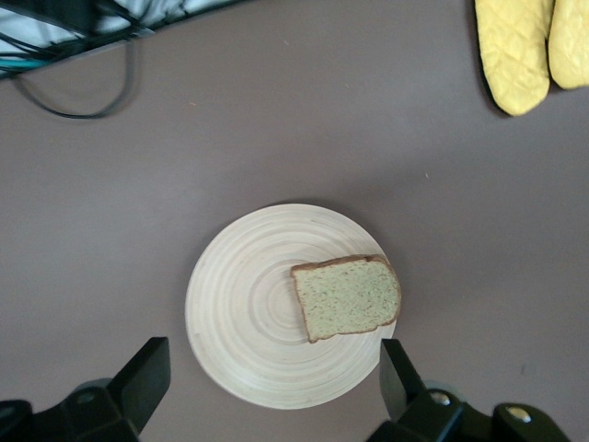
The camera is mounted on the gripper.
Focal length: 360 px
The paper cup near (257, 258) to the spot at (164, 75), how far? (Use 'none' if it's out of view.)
none

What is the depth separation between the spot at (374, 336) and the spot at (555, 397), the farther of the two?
3.2 inches

